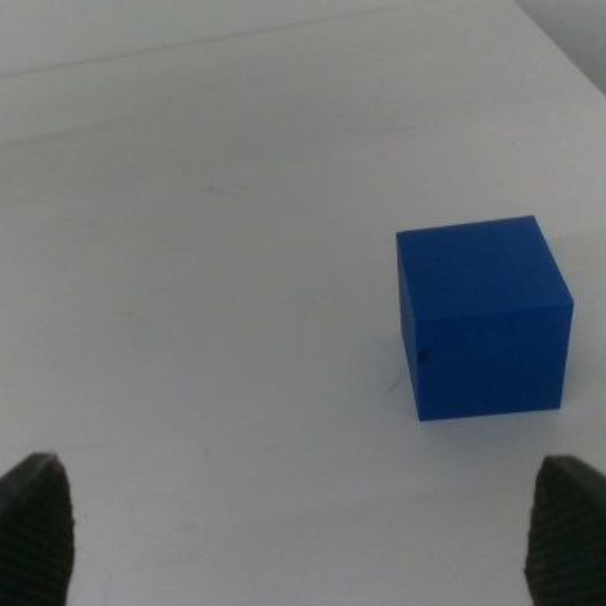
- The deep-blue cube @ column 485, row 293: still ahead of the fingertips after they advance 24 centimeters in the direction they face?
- no
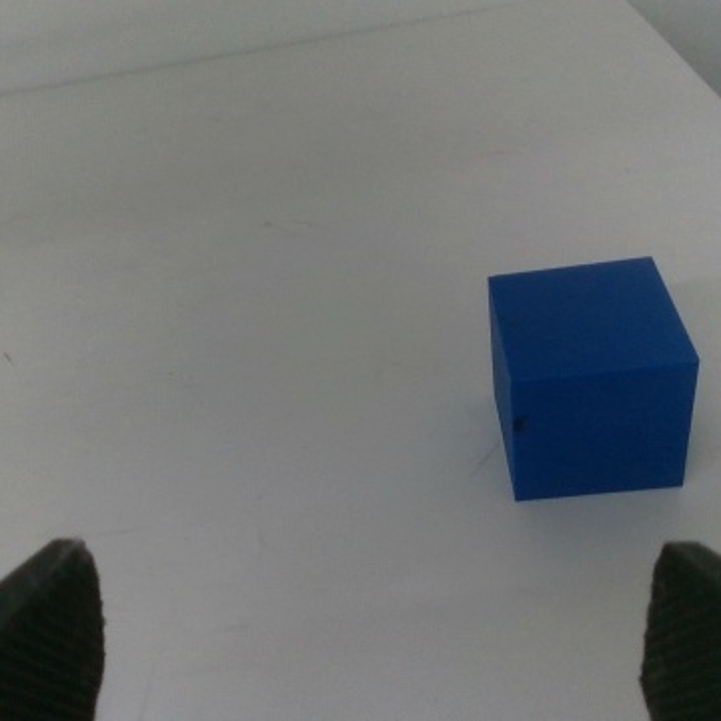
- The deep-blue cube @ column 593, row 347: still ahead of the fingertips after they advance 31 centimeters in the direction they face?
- no
